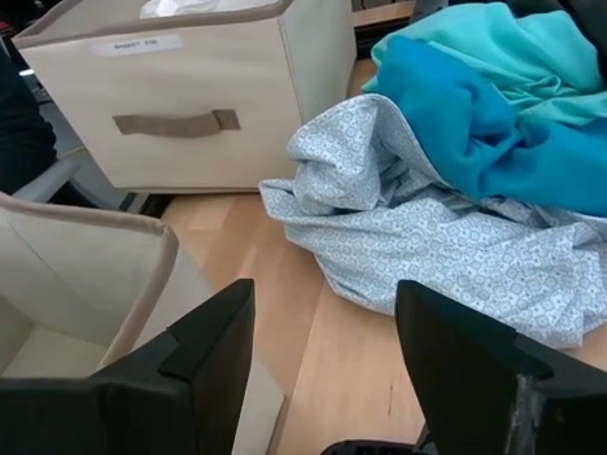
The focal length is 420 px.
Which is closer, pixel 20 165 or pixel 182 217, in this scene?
pixel 182 217

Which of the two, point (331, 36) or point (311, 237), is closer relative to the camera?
point (311, 237)

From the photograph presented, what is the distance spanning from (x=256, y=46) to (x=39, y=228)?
229 millimetres

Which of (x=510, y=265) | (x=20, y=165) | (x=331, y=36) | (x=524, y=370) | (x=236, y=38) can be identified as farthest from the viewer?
(x=20, y=165)

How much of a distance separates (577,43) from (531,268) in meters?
0.167

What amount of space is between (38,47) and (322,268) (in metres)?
0.362

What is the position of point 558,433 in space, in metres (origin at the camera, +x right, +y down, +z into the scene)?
(0.031, 0.025, 0.053)

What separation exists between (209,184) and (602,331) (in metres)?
0.407

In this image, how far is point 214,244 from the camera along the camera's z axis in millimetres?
479

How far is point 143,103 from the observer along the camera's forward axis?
0.435 metres

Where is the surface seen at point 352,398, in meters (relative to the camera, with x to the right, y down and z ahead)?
(0.037, 0.131, 0.322)

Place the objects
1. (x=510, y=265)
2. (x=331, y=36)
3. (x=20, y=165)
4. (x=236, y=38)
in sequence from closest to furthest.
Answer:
(x=510, y=265) < (x=236, y=38) < (x=331, y=36) < (x=20, y=165)

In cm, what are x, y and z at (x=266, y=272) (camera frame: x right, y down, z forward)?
(-3.9, 4.6, 42.9)

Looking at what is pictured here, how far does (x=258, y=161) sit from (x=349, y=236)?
169 millimetres

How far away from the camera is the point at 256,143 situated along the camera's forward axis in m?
0.445

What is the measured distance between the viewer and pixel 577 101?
1.040 feet

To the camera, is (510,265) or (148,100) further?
(148,100)

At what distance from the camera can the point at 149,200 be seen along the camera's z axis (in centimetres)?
55.8

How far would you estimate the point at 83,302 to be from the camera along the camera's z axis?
320 mm

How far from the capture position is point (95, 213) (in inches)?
8.31

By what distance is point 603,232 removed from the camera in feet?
1.032

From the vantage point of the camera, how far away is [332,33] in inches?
18.87

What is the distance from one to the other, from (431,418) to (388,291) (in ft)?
0.801
